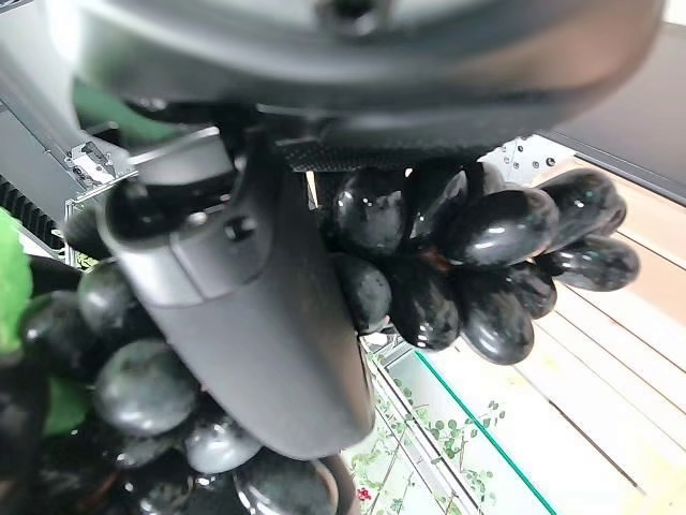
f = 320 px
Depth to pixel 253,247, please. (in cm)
6.0 centimetres.
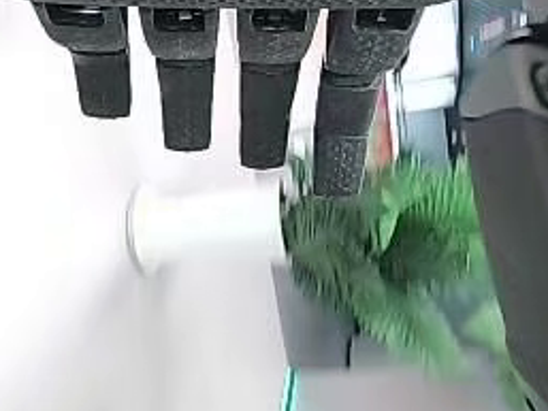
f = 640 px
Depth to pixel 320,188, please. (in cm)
18.9 centimetres.
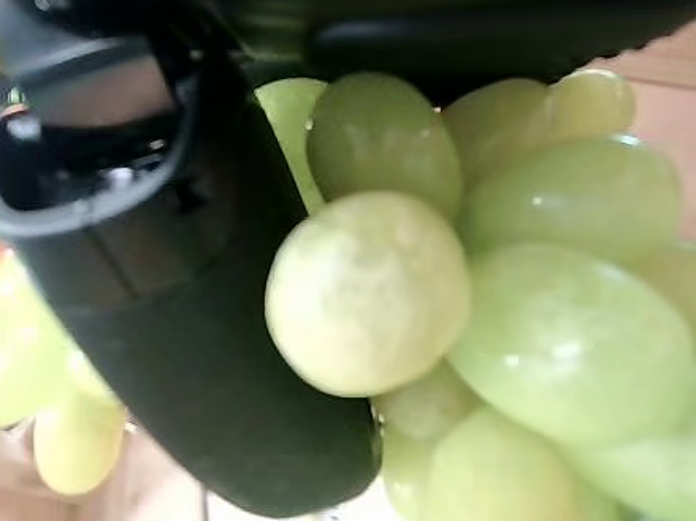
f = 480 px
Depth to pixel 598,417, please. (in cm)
6.9 centimetres.
